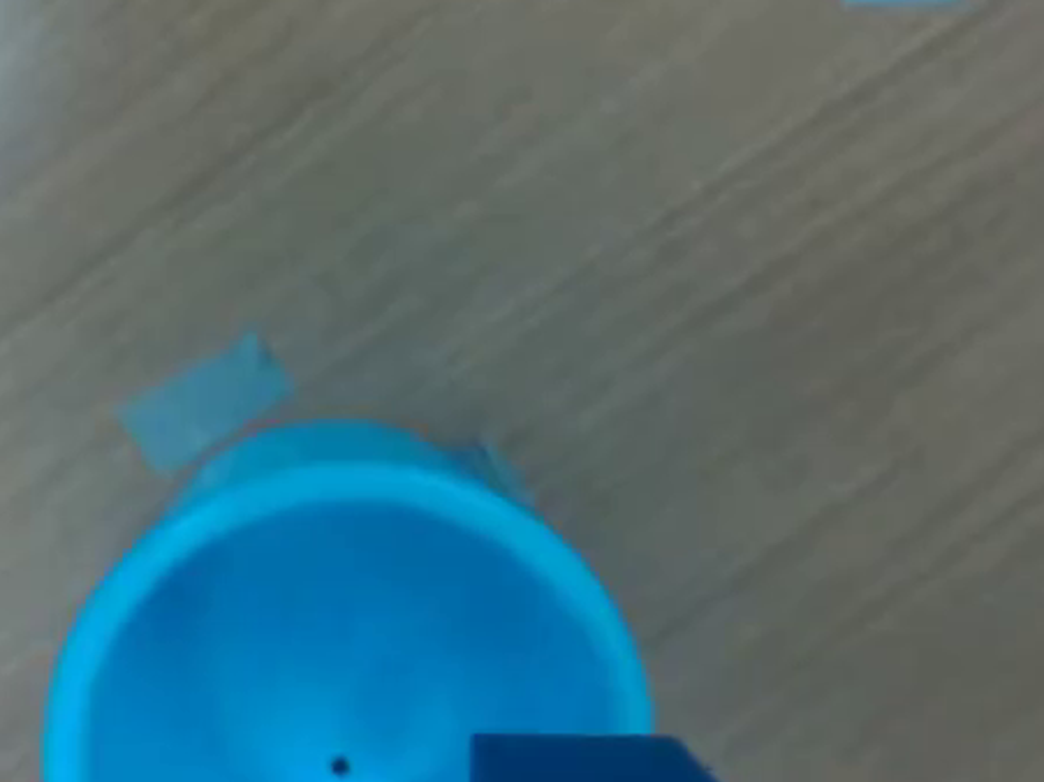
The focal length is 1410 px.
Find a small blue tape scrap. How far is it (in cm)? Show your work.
Position in the image: (228, 389)
Edges: (139, 445), (275, 363)
Size in the image = √((275 - 139)² + (445 - 363)²) = 159 px
Real size ≈ 3.4 cm
Distance = focal length · real size / size in the image = 1410 · 3.4 / 159 = 30.2 cm
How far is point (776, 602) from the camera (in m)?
0.308
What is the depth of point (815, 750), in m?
0.316
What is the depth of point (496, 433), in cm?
29.8
